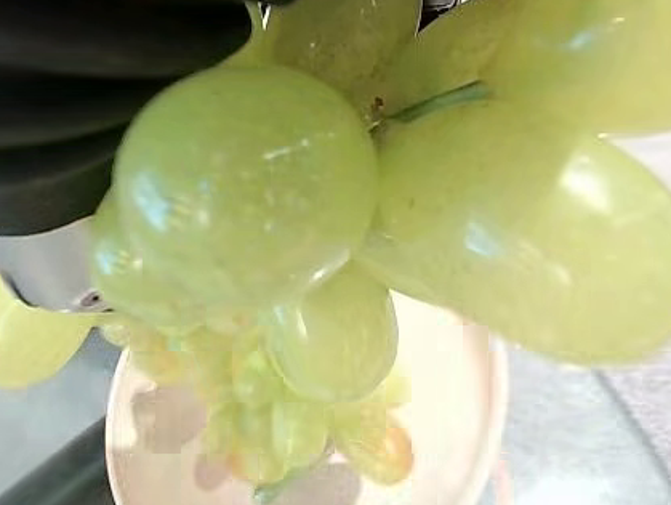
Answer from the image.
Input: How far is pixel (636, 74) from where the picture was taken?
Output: 51 millimeters
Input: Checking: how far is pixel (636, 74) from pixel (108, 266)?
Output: 68 millimeters
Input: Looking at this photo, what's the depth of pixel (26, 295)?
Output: 93 millimeters
